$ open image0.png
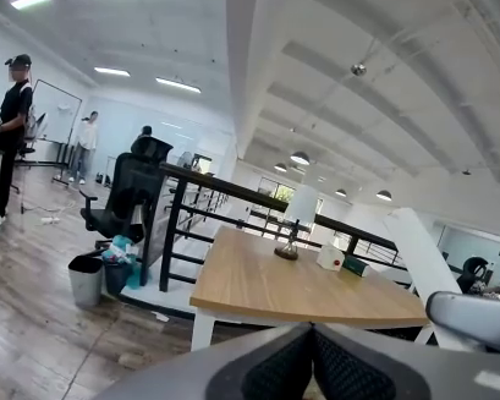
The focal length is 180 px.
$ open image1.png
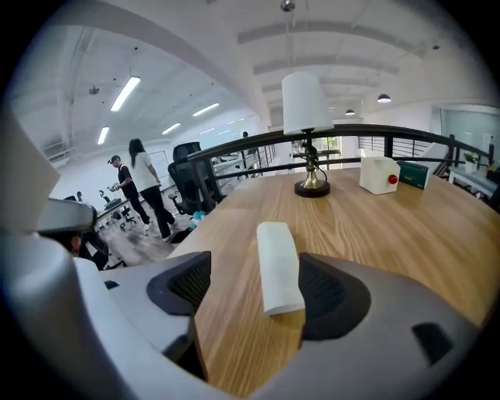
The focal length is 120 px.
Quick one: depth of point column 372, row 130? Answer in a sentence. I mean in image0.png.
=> The depth of point column 372, row 130 is 4.09 meters.
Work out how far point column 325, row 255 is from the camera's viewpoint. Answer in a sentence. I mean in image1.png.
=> The depth of point column 325, row 255 is 0.17 meters.
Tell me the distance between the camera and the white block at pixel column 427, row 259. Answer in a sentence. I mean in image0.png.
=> By my estimate, the white block at pixel column 427, row 259 is 0.10 meters from the camera.
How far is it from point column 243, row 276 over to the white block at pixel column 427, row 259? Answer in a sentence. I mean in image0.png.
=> Measured in 3D, the distance from point column 243, row 276 to the white block at pixel column 427, row 259 is 0.55 meters.
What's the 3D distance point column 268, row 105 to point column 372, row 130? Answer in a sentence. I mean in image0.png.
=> distance from point column 268, row 105 to point column 372, row 130 is roughly 2.99 meters
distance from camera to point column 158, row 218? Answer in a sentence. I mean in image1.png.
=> The camera is separated from point column 158, row 218 by 1.68 meters.
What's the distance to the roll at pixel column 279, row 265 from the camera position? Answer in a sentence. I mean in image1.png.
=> The image puts the roll at pixel column 279, row 265 at a depth of 0.15 meters.
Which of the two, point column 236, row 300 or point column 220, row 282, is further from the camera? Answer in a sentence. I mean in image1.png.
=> Seen from the camera, of point column 236, row 300 and point column 220, row 282 the further one is point column 220, row 282.
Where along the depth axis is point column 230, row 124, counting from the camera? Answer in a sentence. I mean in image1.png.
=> Point column 230, row 124 sits 4.73 meters from the camera.
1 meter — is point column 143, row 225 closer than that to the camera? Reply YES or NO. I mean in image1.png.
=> NO.
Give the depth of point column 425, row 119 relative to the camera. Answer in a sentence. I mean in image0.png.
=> The distance between the camera and point column 425, row 119 comes out to 2.62 meters.
